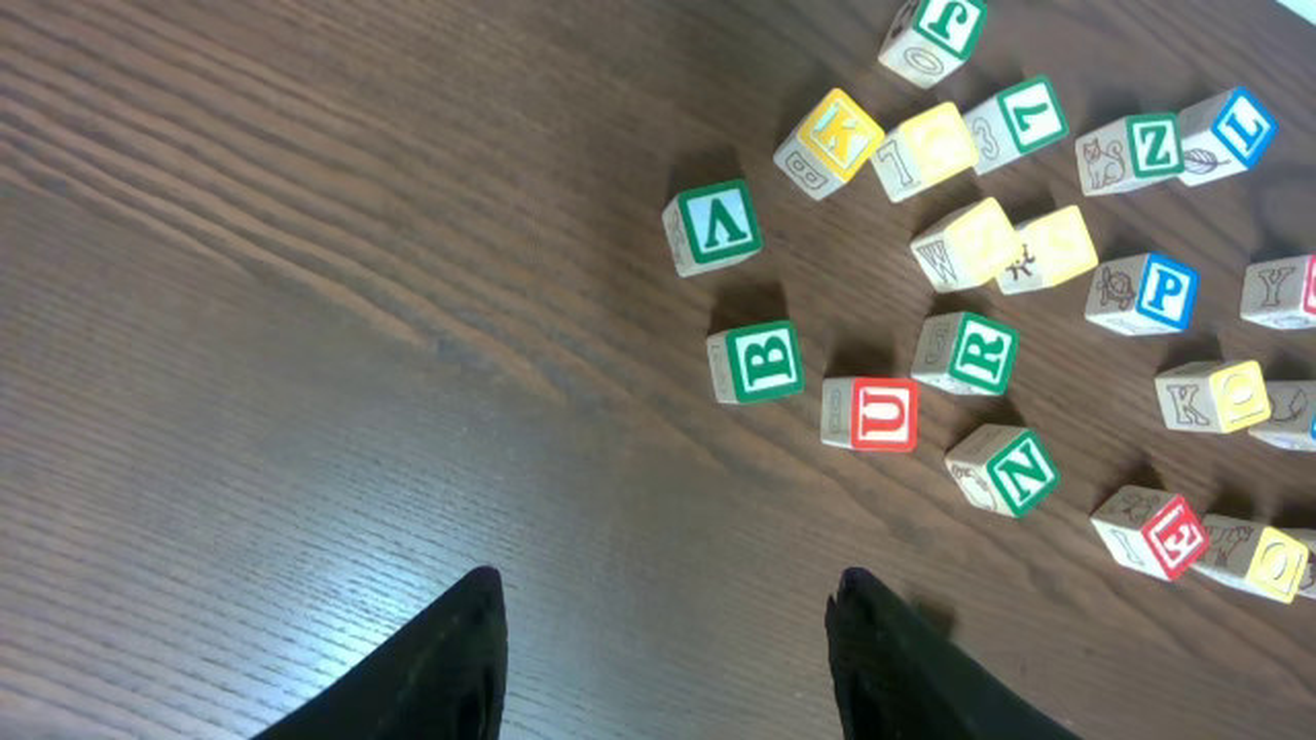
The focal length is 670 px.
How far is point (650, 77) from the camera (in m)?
0.30
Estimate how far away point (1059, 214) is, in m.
0.30
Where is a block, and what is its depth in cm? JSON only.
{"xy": [825, 153], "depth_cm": 27.8}
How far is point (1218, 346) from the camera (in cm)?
35.1
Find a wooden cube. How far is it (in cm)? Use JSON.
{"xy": [1144, 521], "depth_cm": 30.7}
